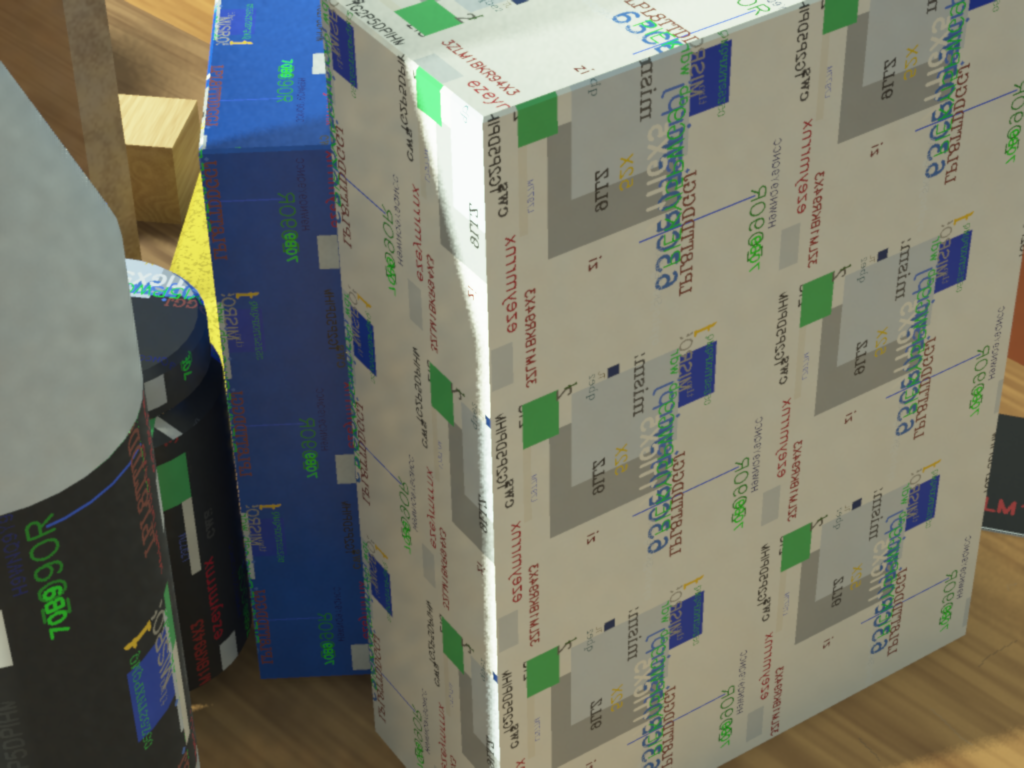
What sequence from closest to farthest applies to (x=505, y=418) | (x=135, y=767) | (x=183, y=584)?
(x=505, y=418) → (x=135, y=767) → (x=183, y=584)

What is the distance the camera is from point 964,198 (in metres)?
0.52

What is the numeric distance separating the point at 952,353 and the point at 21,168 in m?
0.24

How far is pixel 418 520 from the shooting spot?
522mm

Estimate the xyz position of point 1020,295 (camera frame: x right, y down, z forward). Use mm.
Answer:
(413, -72, 1849)

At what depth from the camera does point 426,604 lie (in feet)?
1.76

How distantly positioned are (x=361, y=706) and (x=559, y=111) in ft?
0.74

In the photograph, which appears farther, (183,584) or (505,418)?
(183,584)

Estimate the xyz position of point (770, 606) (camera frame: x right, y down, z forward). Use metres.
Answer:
(0.064, 0.055, 0.563)

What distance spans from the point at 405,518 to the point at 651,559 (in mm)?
58

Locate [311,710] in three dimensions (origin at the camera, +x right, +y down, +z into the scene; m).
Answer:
(-0.053, 0.087, 0.607)

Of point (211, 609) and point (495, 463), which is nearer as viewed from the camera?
point (495, 463)

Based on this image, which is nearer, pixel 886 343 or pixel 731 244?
pixel 731 244

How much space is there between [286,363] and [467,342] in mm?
93

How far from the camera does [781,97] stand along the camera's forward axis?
46.8 centimetres

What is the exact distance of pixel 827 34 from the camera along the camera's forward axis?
0.47 m

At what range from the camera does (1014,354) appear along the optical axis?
178.8 centimetres

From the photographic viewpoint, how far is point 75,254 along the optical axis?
1.422 feet

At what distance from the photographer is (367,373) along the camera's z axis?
1.692 ft

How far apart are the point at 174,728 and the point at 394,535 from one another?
0.223 ft

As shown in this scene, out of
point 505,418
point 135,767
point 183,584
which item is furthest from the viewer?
point 183,584

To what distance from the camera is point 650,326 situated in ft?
1.58
